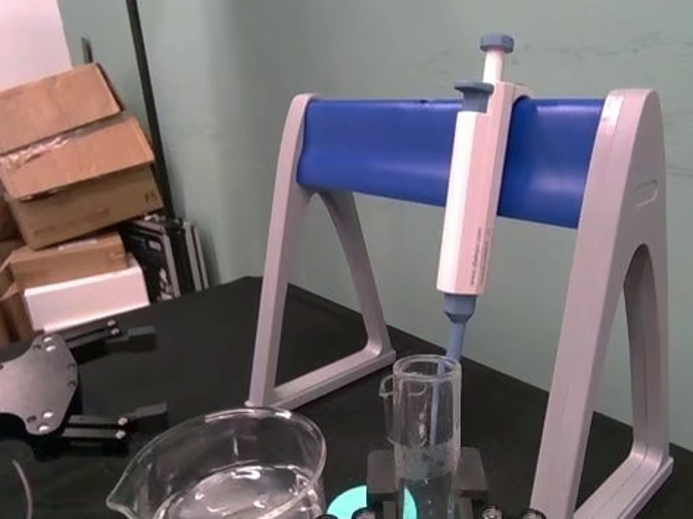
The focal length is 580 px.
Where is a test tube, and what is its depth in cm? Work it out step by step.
Location: (424, 422)
Edges: (396, 470), (455, 470)
Apparent size = 455 - 396 = 59 px
True size ≈ 1.6 cm
Distance from the camera = focal length × true size / apparent size = 580 × 1.6 / 59 = 15.7 cm
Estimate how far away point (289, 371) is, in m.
0.612
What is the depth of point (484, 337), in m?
0.972
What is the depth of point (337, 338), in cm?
67.7
